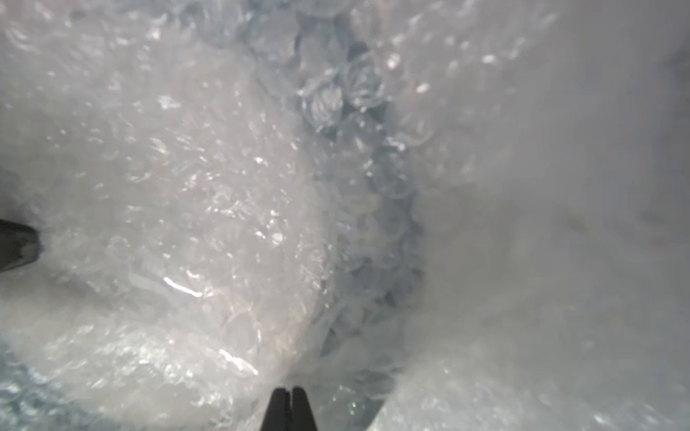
Q1. closer to camera: the point at x=667, y=180 or the point at x=25, y=31?
1) the point at x=667, y=180 2) the point at x=25, y=31
A1. 2

Q2. closer to camera: the point at x=144, y=68 or the point at x=207, y=391?
1) the point at x=144, y=68 2) the point at x=207, y=391
A2. 1

Q3. Distance of the point at x=188, y=339 from camera < 200 mm?
1) Yes 2) No
A3. 1

Q4. what is distance between the point at x=185, y=145 and the point at x=25, y=31
1) 27 mm 2) 56 mm
A4. 2

Q5. what depth is the point at x=503, y=207 at
1) 212 mm 2) 112 mm
A5. 2

Q6. Depth reading at the point at x=185, y=145?
1) 252 mm 2) 97 mm 3) 406 mm 4) 156 mm
A6. 2

Q7. In three-dimensional space, how far apart are the point at x=188, y=339 and the point at x=503, y=207?
1) 234 mm 2) 49 mm 3) 22 mm 4) 107 mm
A7. 4

